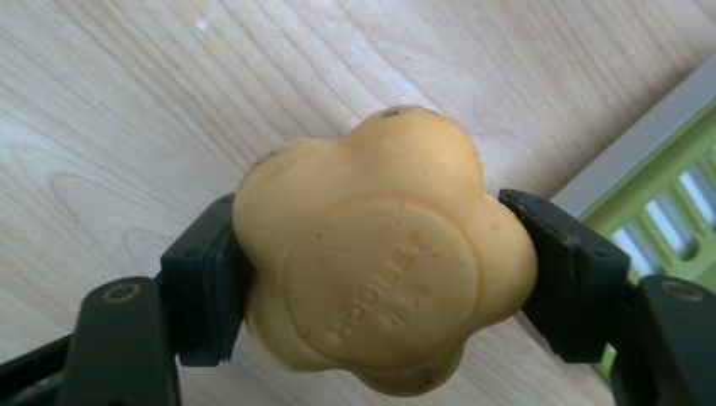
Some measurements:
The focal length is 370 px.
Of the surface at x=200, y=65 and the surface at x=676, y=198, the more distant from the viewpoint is the surface at x=676, y=198.
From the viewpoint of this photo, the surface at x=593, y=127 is 14.7 centimeters away.
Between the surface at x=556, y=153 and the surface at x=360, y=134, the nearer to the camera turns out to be the surface at x=360, y=134.
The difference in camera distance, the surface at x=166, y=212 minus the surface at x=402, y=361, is 6.6 centimeters.
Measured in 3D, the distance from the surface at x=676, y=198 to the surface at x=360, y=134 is 16.1 centimeters.
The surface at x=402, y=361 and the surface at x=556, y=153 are 11.9 centimeters apart.
